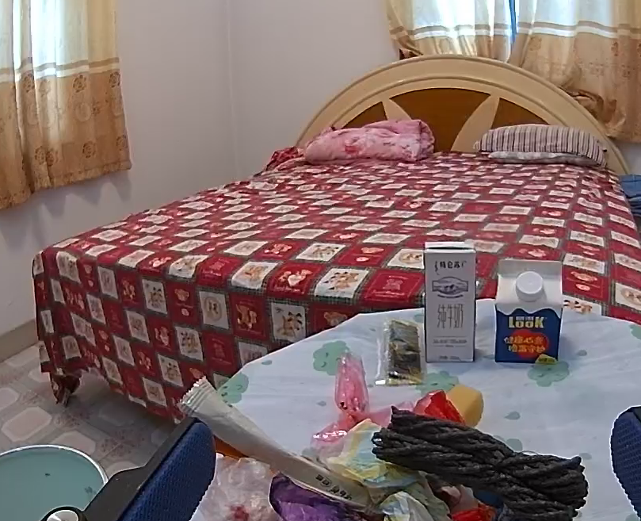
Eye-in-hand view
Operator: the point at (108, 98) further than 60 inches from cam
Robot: Yes.
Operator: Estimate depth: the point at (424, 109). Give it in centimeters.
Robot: 266.6 centimeters.
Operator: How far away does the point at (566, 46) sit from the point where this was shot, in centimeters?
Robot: 220.2 centimeters.
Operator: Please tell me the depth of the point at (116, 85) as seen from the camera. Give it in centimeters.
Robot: 243.6 centimeters.
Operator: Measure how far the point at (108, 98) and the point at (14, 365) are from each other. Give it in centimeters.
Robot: 144.1 centimeters.
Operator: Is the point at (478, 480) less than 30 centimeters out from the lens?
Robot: Yes.
